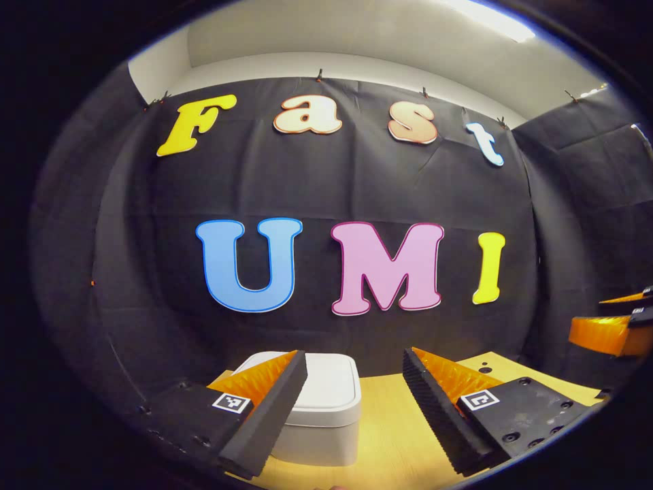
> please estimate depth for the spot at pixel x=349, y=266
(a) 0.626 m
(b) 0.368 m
a
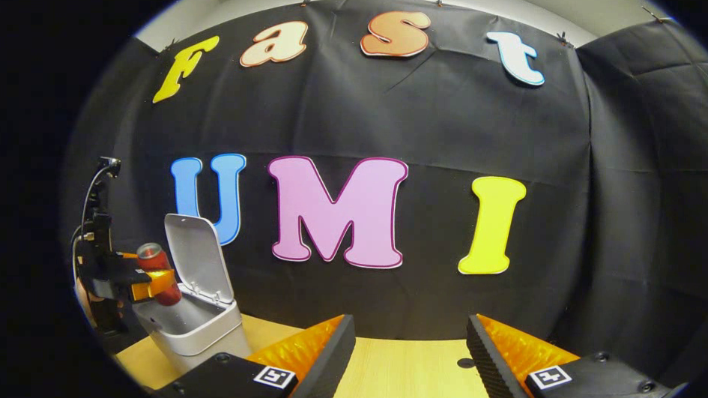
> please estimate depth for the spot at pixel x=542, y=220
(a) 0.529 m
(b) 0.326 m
a
